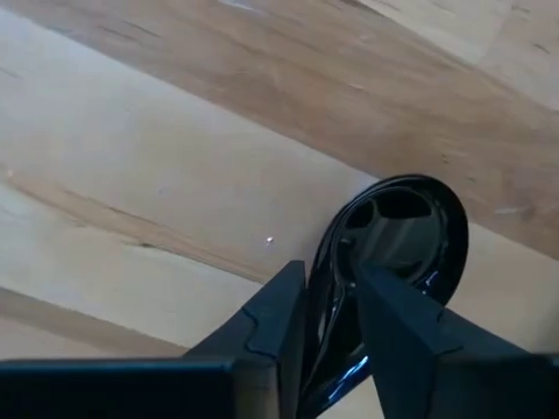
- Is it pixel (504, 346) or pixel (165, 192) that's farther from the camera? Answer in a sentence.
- Comparing pixel (504, 346) with pixel (165, 192), the object at greater depth is pixel (165, 192).
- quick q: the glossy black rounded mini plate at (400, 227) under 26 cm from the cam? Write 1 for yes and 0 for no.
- 1
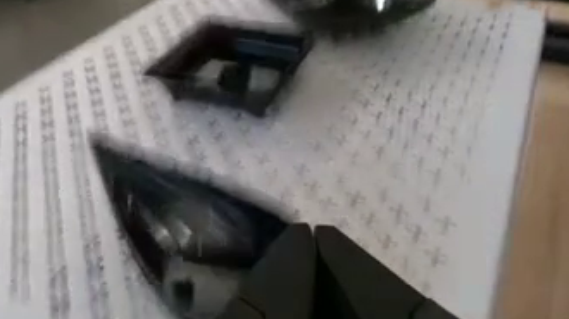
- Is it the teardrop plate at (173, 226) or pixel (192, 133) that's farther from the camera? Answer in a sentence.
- Comparing the teardrop plate at (173, 226) with pixel (192, 133), the object at greater depth is pixel (192, 133).
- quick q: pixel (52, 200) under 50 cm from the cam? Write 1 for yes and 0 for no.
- 1
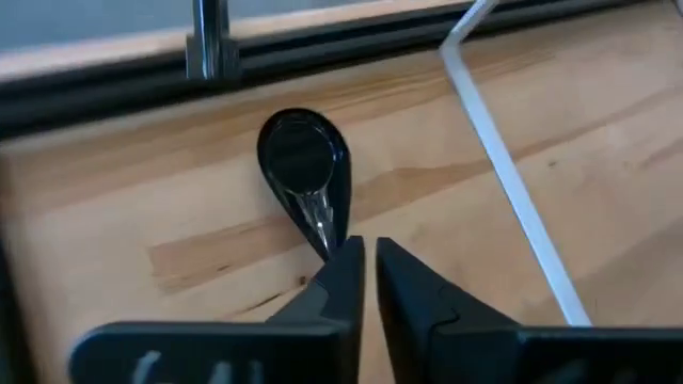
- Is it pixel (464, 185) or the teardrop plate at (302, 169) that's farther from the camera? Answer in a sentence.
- Comparing pixel (464, 185) with the teardrop plate at (302, 169), the object at greater depth is pixel (464, 185).
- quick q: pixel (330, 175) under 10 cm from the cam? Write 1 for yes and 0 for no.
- 0
